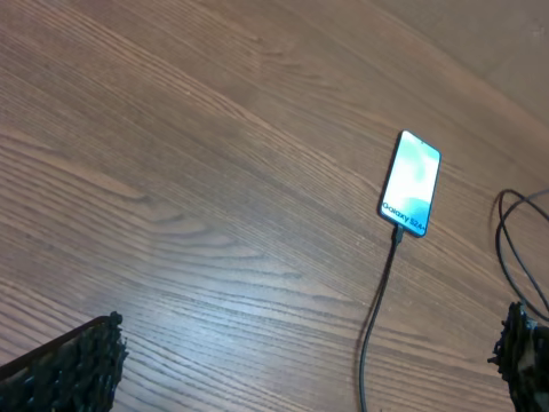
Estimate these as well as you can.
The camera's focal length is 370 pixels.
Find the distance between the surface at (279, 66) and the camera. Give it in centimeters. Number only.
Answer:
51.2
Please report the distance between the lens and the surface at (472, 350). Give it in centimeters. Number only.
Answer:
45.4
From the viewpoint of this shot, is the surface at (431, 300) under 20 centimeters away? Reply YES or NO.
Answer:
NO
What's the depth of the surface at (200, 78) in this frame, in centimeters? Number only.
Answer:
45.6
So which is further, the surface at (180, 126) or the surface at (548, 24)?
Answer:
surface at (548, 24)
